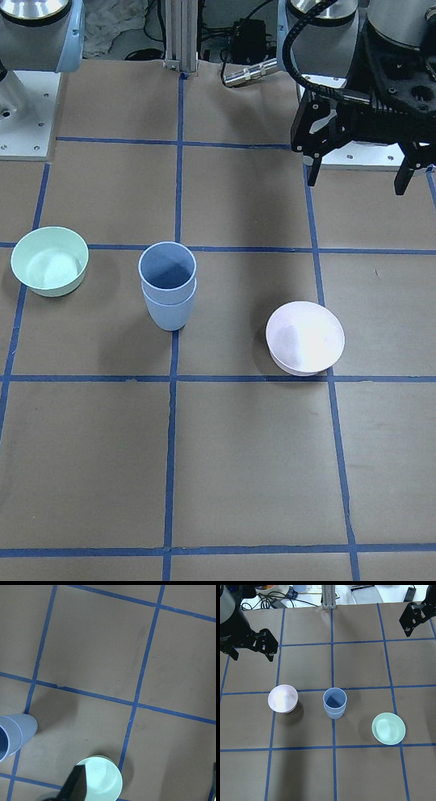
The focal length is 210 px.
Operator: How far forward until the jaws are level with the cups @ (8, 737)?
Robot: 191 mm
Operator: Left or right of the claw is the cups @ (8, 737)?
Robot: Left
